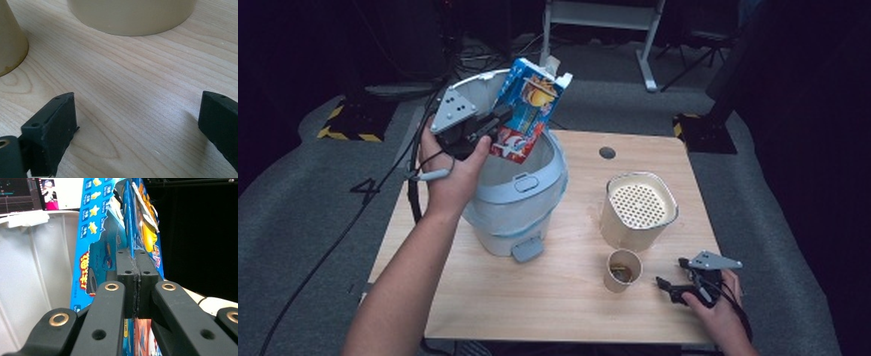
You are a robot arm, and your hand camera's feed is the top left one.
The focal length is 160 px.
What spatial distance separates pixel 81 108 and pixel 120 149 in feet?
0.12

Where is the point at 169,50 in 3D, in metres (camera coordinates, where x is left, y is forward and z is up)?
(-0.042, 0.131, 0.032)

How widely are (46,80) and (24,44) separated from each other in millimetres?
38

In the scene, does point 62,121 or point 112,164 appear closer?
point 62,121

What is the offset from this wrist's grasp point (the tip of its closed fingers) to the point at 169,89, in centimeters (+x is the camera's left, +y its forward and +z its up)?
(-2.4, 0.1, 0.6)

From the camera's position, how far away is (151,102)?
10.9 centimetres

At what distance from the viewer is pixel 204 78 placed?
0.383 ft

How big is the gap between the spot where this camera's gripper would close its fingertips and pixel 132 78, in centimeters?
1.6

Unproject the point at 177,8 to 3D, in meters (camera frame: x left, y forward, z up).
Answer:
(-0.047, 0.127, 0.064)

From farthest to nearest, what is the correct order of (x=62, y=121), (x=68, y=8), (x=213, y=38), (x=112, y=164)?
(x=68, y=8) > (x=213, y=38) > (x=112, y=164) > (x=62, y=121)

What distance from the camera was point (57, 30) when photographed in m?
0.15

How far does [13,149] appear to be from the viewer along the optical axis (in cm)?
5.0

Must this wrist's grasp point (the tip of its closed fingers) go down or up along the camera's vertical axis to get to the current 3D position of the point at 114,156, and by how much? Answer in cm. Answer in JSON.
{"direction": "down", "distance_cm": 3.2}

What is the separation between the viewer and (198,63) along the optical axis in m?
0.12

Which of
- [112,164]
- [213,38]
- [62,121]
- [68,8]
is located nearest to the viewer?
[62,121]

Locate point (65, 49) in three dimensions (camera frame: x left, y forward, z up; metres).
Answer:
(0.044, 0.134, 0.033)

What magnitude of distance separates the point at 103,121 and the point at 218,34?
124 millimetres

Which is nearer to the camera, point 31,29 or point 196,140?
point 196,140

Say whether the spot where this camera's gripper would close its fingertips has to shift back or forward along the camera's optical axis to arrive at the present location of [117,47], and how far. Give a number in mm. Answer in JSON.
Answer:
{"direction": "forward", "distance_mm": 21}

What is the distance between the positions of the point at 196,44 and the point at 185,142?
8.4 cm

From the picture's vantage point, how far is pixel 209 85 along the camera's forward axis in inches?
4.49

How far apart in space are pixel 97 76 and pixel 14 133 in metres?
0.06

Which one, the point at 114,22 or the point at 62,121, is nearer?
the point at 62,121

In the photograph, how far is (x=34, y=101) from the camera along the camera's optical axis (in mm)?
111

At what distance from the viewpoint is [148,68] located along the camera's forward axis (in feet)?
0.40

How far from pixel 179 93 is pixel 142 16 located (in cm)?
6.5

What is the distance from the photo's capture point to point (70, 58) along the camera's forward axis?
0.13 m
